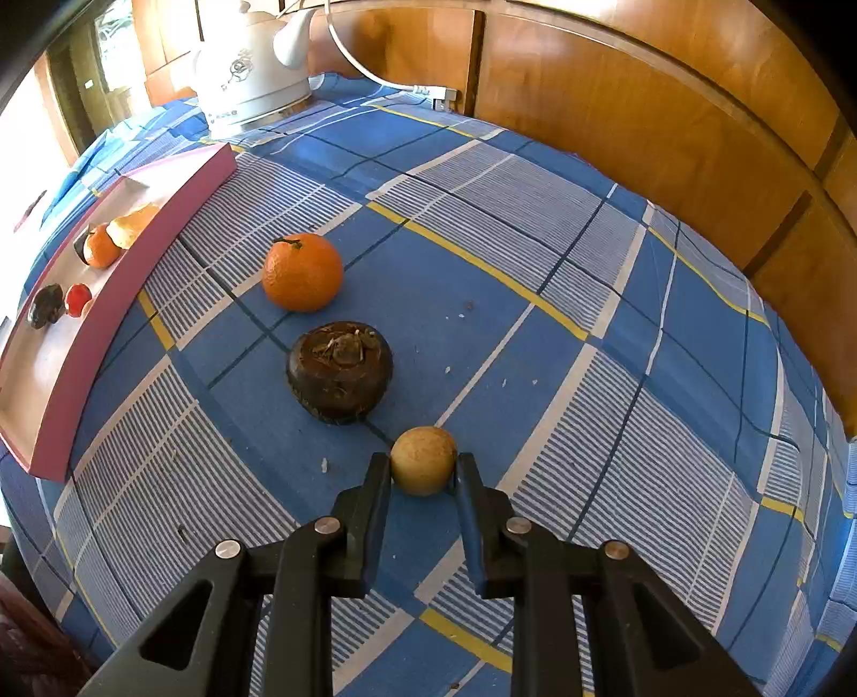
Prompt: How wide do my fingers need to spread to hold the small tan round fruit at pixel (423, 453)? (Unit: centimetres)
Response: Around 2.3 centimetres

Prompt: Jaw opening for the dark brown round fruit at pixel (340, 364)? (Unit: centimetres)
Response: Around 4.3 centimetres

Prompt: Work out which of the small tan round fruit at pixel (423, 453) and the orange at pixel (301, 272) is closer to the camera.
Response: The small tan round fruit

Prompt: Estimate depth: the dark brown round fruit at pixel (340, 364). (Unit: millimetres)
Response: Around 127 millimetres

